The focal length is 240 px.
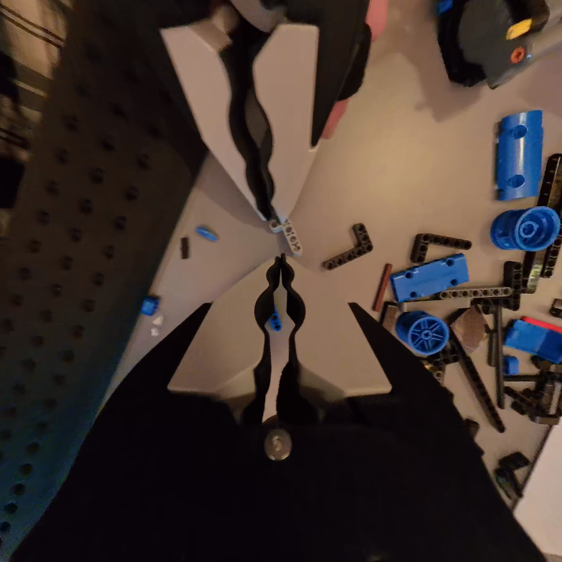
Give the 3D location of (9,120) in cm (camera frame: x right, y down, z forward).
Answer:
(-16.6, -9.8, 14.4)

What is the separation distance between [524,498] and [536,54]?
35.2cm

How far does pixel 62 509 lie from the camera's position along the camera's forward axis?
44 millimetres

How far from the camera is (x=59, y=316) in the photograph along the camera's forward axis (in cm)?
16.9

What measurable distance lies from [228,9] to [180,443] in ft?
0.51

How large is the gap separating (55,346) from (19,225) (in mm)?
87

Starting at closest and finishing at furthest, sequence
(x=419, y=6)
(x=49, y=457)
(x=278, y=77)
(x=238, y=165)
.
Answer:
(x=278, y=77) < (x=238, y=165) < (x=419, y=6) < (x=49, y=457)

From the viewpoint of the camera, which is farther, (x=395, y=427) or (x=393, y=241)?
(x=393, y=241)

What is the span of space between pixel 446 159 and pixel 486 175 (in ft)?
0.11

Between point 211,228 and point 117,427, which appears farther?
point 211,228

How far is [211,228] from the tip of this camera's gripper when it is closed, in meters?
0.07

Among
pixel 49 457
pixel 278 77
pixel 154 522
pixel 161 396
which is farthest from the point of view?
pixel 49 457

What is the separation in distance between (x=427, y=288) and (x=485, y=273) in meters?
0.05

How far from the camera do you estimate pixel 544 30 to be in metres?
0.12

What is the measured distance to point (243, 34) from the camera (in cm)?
10.6

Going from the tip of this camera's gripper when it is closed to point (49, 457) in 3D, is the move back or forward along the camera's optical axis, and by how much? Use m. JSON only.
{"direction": "forward", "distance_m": 0.038}

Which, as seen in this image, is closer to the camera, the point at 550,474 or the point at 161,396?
the point at 161,396

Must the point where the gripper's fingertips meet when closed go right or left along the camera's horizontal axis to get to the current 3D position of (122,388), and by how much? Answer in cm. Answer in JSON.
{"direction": "left", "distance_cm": 4.3}

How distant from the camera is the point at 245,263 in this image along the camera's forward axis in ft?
0.61

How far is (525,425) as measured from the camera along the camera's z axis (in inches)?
8.40

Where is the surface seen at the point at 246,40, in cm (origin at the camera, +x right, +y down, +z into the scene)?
(-1.6, -11.1, 10.9)

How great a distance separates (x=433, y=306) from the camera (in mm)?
187

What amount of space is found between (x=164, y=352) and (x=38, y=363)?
0.18m

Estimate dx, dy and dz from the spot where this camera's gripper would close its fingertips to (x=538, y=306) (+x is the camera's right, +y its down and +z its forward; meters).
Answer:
(0.212, 0.036, 0.042)

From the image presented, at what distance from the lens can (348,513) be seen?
0.04m

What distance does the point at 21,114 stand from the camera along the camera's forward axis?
0.487ft

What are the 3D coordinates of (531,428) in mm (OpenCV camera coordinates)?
(227, 134, 214)
